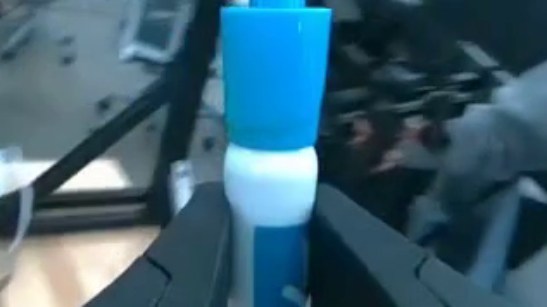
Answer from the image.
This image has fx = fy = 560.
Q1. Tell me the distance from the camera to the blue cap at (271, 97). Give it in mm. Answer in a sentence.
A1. The estimated depth of the blue cap at (271, 97) from the camera is 89 millimeters.

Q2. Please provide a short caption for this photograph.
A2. Blue and white object between gripper fingers

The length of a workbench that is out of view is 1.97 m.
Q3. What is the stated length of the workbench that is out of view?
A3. The stated length of the workbench is 1.97 m.

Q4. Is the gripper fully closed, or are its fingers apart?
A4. Apart, around an object

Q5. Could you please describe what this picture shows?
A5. A blue and white object stands upright between two dark gripper fingers, in front of a blurred, cluttered background.

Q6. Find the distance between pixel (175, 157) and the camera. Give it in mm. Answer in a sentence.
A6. The distance from the camera to pixel (175, 157) comes out to 753 millimeters.

